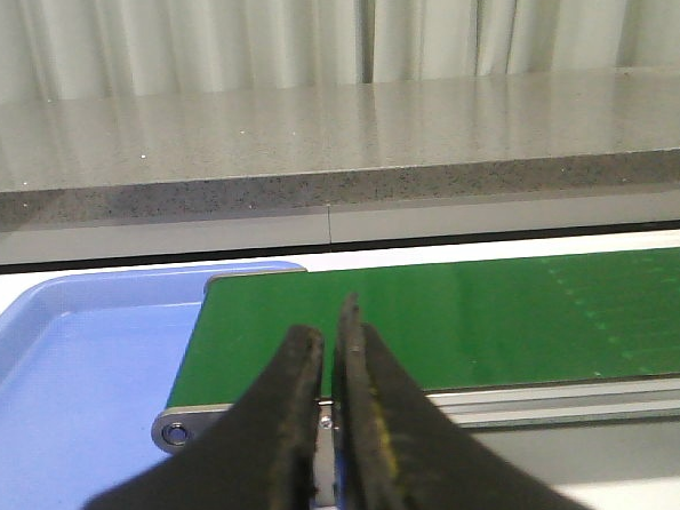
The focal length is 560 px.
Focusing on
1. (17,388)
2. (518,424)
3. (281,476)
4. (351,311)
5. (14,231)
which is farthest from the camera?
(14,231)

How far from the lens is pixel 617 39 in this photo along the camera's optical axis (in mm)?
1126

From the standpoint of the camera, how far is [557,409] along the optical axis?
1.007ft

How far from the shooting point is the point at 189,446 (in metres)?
0.07

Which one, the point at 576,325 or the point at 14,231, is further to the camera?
the point at 14,231

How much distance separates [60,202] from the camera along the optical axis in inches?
23.31

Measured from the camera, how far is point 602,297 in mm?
379

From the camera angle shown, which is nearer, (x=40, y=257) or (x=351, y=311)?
(x=351, y=311)

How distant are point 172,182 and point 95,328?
170 mm

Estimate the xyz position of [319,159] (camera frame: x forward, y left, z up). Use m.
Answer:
(0.631, 0.023, 0.108)

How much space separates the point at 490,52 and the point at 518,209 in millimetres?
627

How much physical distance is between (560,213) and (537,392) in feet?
1.23

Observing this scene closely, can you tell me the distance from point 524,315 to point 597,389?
2.86 inches

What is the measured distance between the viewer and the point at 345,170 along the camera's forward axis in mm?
590

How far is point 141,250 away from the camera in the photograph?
62.8 centimetres

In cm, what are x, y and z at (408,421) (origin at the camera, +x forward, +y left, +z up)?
(8.0, -1.0, -2.3)

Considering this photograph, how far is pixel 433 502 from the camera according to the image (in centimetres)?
6.4

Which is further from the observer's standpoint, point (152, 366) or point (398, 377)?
point (152, 366)

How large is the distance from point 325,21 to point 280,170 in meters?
0.61

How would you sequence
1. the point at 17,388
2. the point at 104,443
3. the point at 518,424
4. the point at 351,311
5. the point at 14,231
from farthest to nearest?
the point at 14,231 → the point at 17,388 → the point at 104,443 → the point at 518,424 → the point at 351,311

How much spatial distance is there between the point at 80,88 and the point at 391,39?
64.2 cm

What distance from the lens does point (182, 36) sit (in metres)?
1.09

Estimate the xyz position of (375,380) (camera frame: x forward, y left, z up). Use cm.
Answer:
(9.1, -0.6, -2.0)
